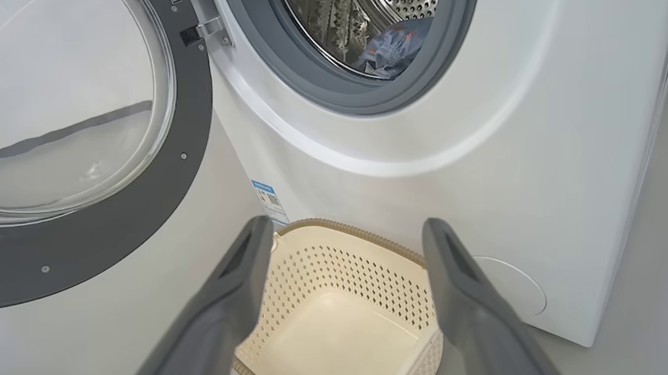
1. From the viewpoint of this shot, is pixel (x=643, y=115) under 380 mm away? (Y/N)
Y.
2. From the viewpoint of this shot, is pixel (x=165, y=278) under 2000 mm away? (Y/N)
Y.
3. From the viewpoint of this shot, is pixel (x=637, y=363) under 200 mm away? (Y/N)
N.
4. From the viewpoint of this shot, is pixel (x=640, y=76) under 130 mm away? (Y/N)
N.
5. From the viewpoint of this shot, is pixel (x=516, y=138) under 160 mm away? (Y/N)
N.
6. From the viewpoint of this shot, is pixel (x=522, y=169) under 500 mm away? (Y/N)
Y.
